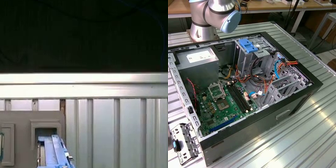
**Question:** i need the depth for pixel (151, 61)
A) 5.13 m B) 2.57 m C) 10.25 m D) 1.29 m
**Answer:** D) 1.29 m

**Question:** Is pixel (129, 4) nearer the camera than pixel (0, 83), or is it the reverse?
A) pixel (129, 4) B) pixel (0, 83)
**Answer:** B) pixel (0, 83)

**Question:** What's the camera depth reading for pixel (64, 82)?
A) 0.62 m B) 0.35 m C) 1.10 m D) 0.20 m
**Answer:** B) 0.35 m

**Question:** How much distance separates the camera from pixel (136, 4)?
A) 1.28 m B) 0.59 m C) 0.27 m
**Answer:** A) 1.28 m

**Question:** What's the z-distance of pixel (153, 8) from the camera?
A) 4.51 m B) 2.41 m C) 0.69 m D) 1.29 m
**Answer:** D) 1.29 m

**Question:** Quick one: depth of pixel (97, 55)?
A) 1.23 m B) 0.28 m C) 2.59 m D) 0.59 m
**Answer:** A) 1.23 m

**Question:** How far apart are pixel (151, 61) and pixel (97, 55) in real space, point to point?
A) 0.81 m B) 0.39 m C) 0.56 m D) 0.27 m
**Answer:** D) 0.27 m

